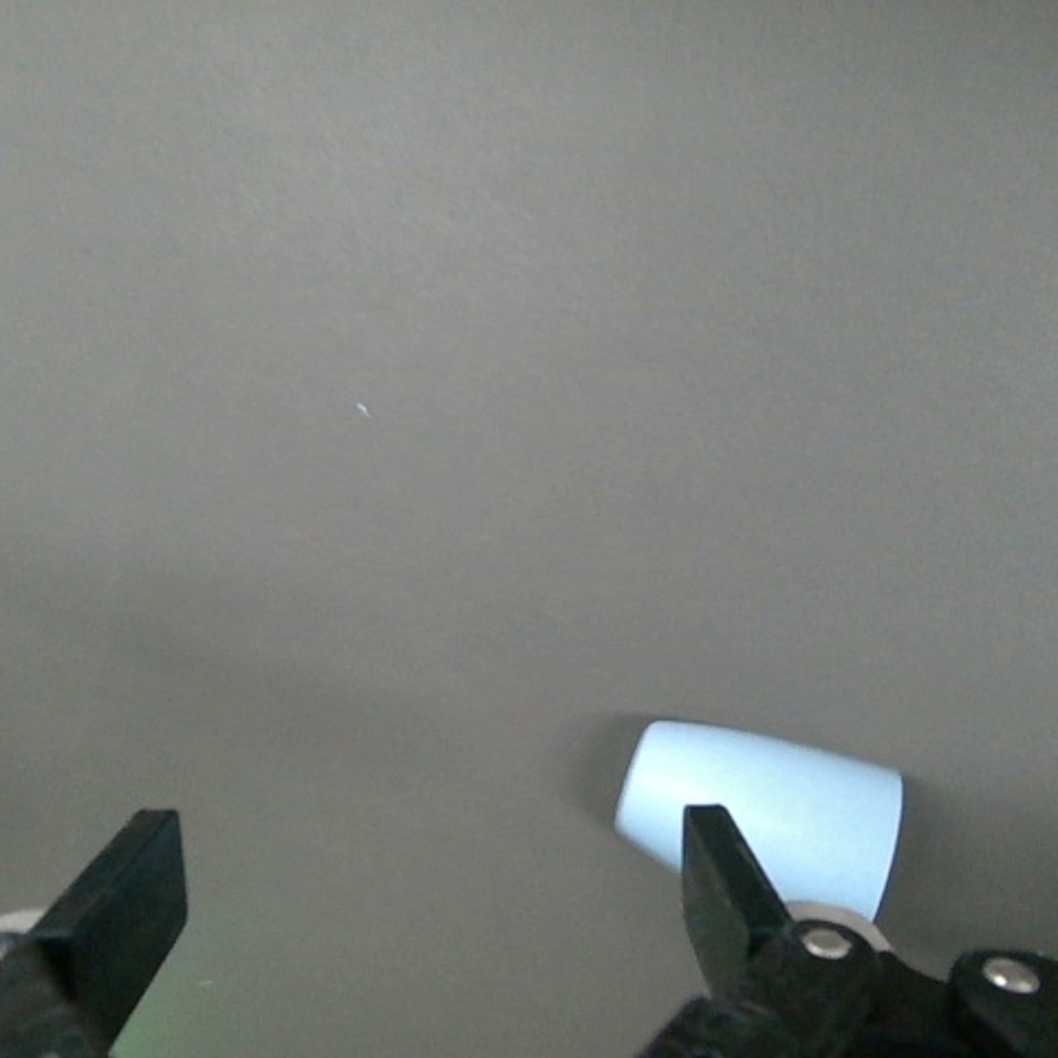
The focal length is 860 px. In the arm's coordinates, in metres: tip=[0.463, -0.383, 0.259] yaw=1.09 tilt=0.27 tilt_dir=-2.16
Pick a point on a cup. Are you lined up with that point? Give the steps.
Cup: at (770, 805)
Going straight down, the gripper lands at: (611, 632)
Gap right in the picture ≈ 0.070 m
Gap up in the picture ≈ -0.057 m
Picture right, in the arm's axes = (cos(yaw), sin(yaw)) = (cos(1.09), sin(1.09)) = (0.462, 0.887)
Picture up, in the arm's axes = (-sin(yaw), cos(yaw)) = (-0.887, 0.462)
Move = gap right · picture right + gap up · picture up = 0.070 · (0.462, 0.887) + (-0.057) · (-0.887, 0.462) = (0.083, 0.036) m
Goal = tip + move = (0.463, -0.383) + (0.083, 0.036) = (0.546, -0.347) m
Length of the move = √(0.083² + 0.036²) = 0.090 m
Lined up (within 0.02 m)? 0.090 ≥ 0.02, so no
